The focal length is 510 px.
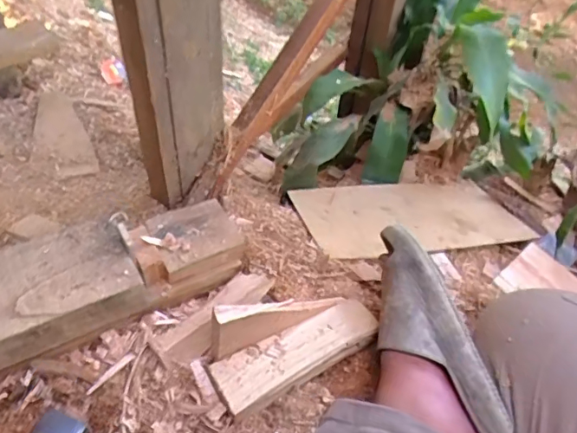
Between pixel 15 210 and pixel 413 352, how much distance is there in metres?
0.63

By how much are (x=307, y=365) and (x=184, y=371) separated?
14.2 centimetres

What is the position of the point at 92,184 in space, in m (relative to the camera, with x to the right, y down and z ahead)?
(-0.329, -0.055, 0.863)

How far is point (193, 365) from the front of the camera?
589 millimetres

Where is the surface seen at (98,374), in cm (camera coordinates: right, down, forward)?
(-21.9, 18.2, 59.1)

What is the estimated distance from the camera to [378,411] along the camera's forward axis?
0.55 metres

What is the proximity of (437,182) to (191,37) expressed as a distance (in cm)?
63.9

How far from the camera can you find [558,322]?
21.91 inches

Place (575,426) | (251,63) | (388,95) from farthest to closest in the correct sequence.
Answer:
(251,63)
(388,95)
(575,426)

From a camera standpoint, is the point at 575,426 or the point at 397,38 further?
the point at 397,38

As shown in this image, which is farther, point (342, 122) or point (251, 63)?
point (251, 63)

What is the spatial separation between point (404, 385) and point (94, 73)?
3.425 feet

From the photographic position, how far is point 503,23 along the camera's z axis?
2.902 feet

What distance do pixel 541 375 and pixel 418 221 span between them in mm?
415

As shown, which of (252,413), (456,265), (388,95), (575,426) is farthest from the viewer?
(388,95)

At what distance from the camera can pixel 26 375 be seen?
1.927 feet

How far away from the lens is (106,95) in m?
1.11

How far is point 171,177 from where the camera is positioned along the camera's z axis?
28.03 inches

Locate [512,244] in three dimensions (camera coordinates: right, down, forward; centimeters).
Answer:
(38.5, 4.8, 88.3)

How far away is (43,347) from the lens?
1.858ft

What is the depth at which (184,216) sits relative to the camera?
26.97 inches

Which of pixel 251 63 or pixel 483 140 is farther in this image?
pixel 251 63

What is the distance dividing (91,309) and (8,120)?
635mm
